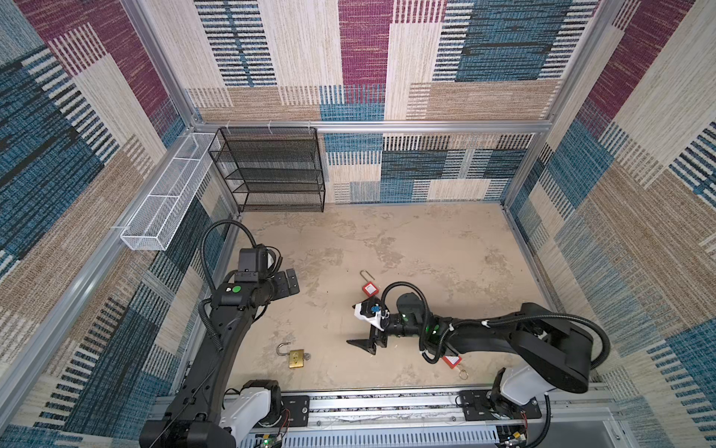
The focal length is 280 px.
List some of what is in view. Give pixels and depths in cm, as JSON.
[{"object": "aluminium front rail", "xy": [342, 415], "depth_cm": 73.5}]
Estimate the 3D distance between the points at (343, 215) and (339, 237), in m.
0.12
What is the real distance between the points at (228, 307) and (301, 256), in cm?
56.7
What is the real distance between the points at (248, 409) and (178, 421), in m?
0.19
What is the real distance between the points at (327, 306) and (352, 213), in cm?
43.2
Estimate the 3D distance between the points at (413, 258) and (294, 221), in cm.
51.2
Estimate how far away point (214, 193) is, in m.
1.11
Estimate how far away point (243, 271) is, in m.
0.59
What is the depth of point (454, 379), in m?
0.80
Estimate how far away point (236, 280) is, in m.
0.59
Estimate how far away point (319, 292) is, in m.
0.97
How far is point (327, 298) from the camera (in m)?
0.96
